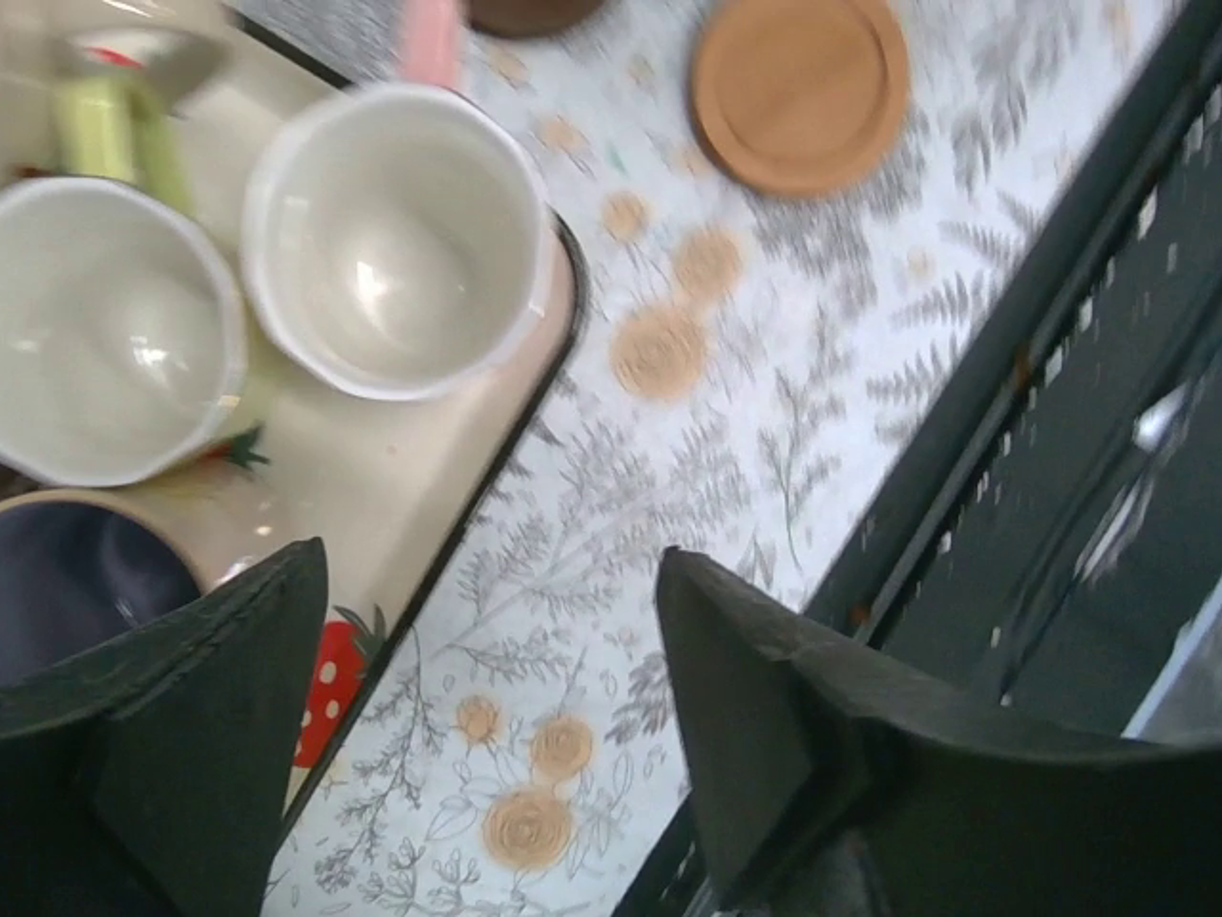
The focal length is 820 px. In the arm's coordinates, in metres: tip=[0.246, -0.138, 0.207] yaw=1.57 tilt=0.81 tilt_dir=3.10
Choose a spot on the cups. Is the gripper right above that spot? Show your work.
Cups: pixel (77, 325)
Spot straight below the gripper: (473, 484)
Offset right in the image ≈ -0.129 m
Offset up in the image ≈ 0.057 m
Image right, in the arm's axes = (cos(yaw), sin(yaw)) = (cos(1.57), sin(1.57)) = (0.001, 1.000)
Image up, in the arm's axes = (-sin(yaw), cos(yaw)) = (-1.000, 0.001)
Move = offset right · image right + offset up · image up = -0.129 · (0.001, 1.000) + 0.057 · (-1.000, 0.001) = (-0.057, -0.129) m
Target = tip + move = (0.246, -0.138) + (-0.057, -0.129) = (0.189, -0.267) m
Distance to move = √((-0.057)² + (-0.129)²) = 0.141 m
Lined up (within 0.02 m)? 0.141 ≥ 0.02, so no
